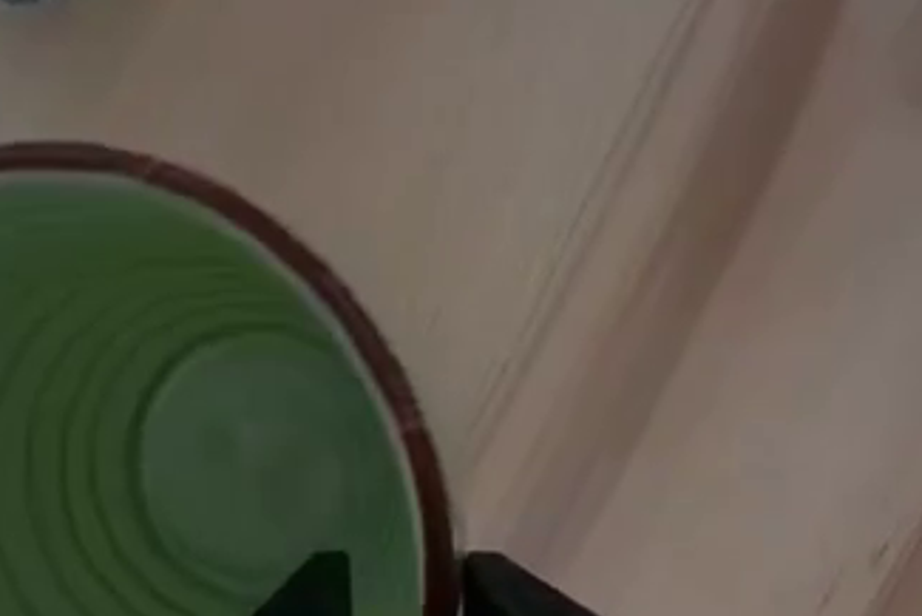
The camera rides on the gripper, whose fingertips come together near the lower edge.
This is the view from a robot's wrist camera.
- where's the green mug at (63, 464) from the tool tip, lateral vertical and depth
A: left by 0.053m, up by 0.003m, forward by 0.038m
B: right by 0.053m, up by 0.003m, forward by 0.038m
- A: left by 0.053m, up by 0.003m, forward by 0.038m
